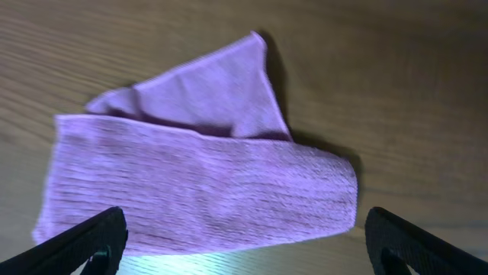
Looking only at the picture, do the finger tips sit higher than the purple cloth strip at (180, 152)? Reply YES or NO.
NO.

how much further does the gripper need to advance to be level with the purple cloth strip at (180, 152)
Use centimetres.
The purple cloth strip at (180, 152): 13.7 cm.

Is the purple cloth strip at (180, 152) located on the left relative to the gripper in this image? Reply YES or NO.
YES

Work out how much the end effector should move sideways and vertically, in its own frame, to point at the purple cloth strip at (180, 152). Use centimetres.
It's 6.0 cm left and 4.1 cm down.

